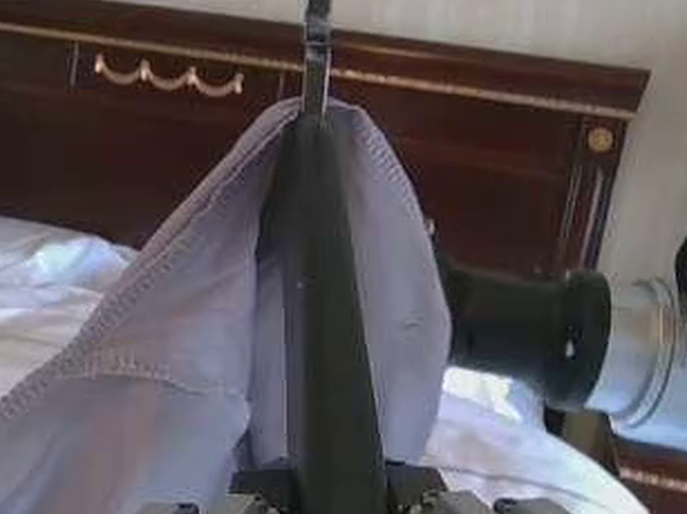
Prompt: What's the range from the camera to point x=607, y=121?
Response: ~177.0 cm

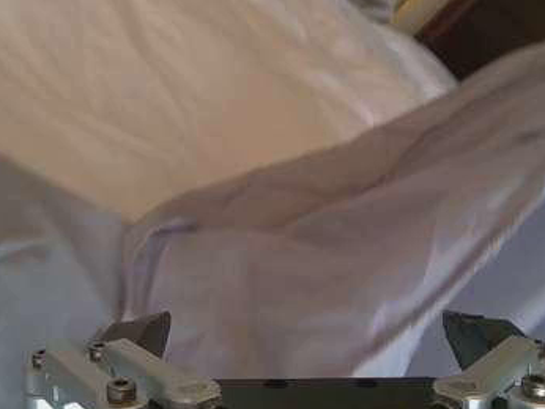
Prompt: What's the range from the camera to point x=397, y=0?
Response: ~261.7 cm

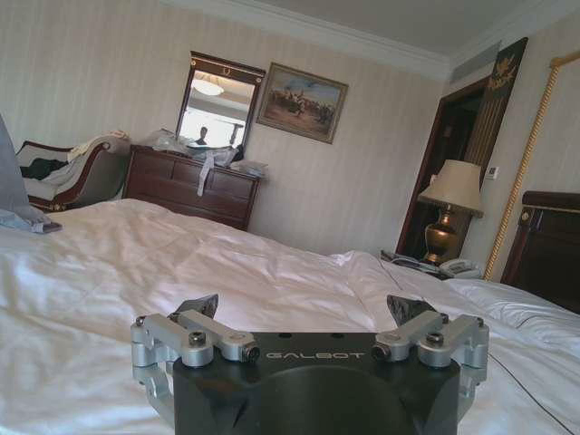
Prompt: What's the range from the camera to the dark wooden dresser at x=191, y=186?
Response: ~319.7 cm

